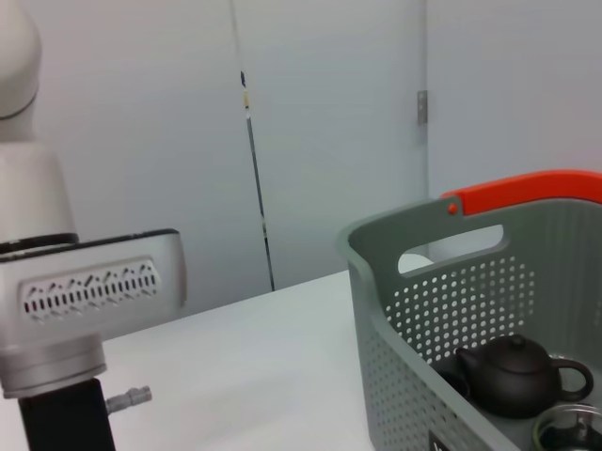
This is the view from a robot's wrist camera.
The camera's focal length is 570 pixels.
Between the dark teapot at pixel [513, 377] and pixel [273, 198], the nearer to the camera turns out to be the dark teapot at pixel [513, 377].
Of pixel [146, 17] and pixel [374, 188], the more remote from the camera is pixel [374, 188].
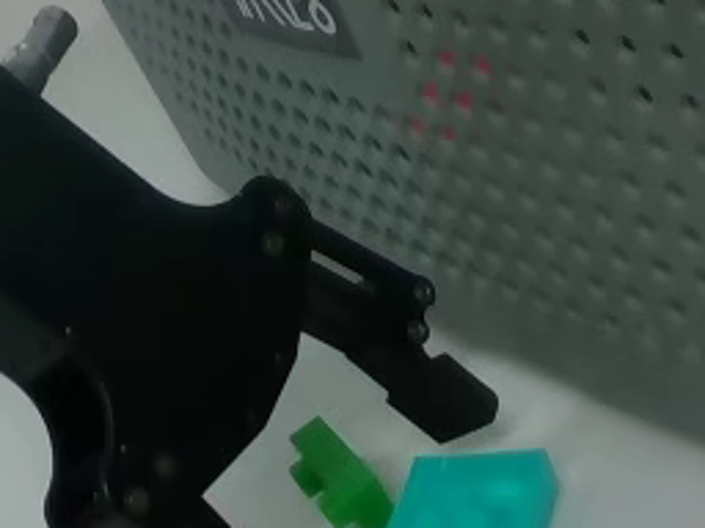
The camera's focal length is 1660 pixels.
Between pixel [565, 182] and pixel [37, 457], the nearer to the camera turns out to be pixel [565, 182].
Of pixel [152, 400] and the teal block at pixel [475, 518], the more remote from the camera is the teal block at pixel [475, 518].
